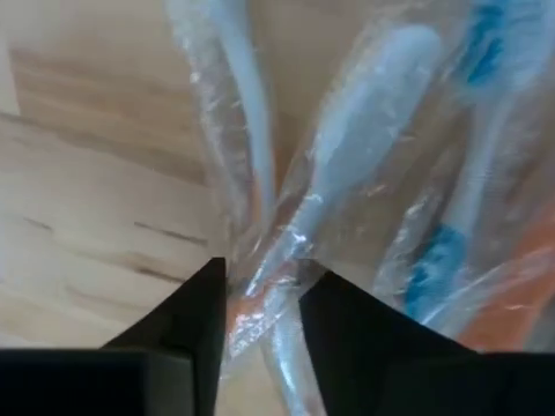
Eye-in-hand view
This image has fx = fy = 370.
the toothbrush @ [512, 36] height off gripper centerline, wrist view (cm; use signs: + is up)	+6.2
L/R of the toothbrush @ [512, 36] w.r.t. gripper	right
